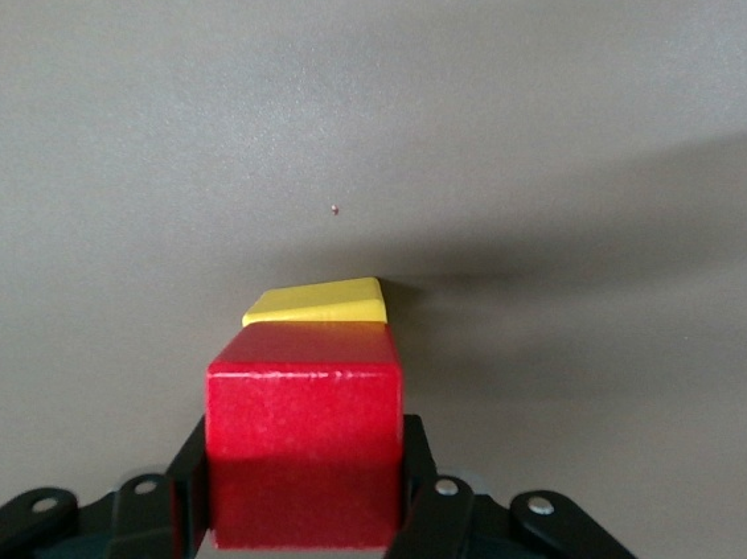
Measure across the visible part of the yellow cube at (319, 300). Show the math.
Real span ≈ 4.8 cm
Edge pixels: (255, 303), (382, 299)
Span in pixels = sqrt((382 - 255)^2 + (303 - 299)^2) = 127 px
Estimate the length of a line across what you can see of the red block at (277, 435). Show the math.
Real span ≈ 4.8 cm
Edge pixels: (206, 435), (401, 435)
Span in pixels = 401 - 206 = 195 px
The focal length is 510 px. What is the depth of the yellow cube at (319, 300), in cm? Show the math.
Distance = focal length * real span / span in pixels = 510 * 4.8 / 127 = 19.3 cm
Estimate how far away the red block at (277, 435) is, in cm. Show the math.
Distance = focal length * real span / span in pixels = 510 * 4.8 / 195 = 12.6 cm
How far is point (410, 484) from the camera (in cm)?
12.1
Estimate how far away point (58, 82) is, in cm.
21.0
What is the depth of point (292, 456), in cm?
12.8
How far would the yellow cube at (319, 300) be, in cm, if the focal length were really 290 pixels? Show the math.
Distance = focal length * real span / span in pixels = 290 * 4.8 / 127 = 11.0 cm
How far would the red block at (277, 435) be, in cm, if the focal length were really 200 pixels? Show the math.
Distance = focal length * real span / span in pixels = 200 * 4.8 / 195 = 4.9 cm
